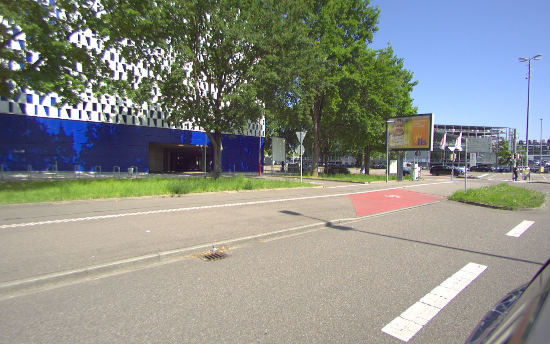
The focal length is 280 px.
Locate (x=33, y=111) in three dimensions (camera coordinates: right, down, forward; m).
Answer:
(-18.27, -4.21, 21.88)

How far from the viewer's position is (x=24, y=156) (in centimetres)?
2160

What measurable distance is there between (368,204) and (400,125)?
15483 mm

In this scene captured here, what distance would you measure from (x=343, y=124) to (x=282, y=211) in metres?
20.3

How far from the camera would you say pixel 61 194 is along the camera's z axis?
9505 millimetres

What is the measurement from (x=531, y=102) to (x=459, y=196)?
31.0m

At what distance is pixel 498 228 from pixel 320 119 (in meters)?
21.8

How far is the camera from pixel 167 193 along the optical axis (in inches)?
431

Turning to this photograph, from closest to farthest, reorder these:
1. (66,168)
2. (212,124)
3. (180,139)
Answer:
(212,124) → (66,168) → (180,139)

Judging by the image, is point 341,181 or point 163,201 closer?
point 163,201

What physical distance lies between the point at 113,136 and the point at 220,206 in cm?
2151

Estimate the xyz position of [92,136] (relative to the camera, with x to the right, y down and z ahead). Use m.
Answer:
(-15.58, -2.73, 24.75)

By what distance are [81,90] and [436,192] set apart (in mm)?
17800

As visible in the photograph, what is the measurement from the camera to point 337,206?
33.6 feet

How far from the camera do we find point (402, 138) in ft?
78.1

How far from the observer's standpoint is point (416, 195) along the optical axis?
14373 mm

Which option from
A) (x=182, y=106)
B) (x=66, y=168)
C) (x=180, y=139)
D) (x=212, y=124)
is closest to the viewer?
(x=212, y=124)

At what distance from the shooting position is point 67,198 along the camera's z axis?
8916 mm

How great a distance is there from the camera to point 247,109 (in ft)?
52.0

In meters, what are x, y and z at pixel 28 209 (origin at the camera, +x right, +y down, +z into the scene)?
(-6.50, 1.07, 7.61)

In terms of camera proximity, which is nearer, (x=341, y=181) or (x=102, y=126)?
(x=341, y=181)

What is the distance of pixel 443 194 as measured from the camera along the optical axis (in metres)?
15.5

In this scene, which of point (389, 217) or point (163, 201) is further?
point (163, 201)
